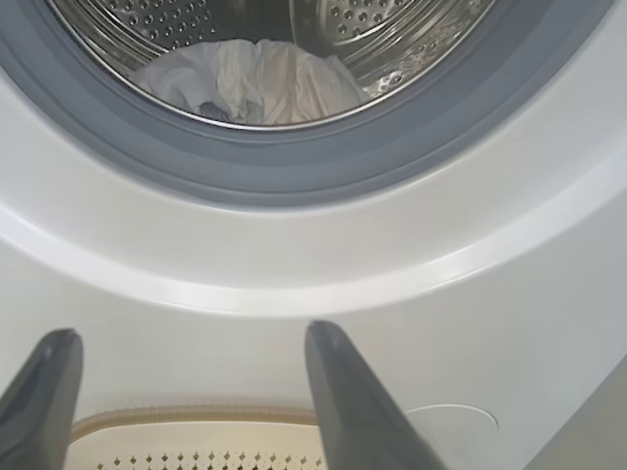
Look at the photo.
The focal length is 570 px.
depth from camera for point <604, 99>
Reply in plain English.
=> That's 32 cm.
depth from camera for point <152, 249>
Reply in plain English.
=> That's 35 cm.
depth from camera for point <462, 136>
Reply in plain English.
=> That's 33 cm.
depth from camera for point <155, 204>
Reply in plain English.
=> That's 33 cm.
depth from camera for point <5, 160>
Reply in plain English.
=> That's 29 cm.
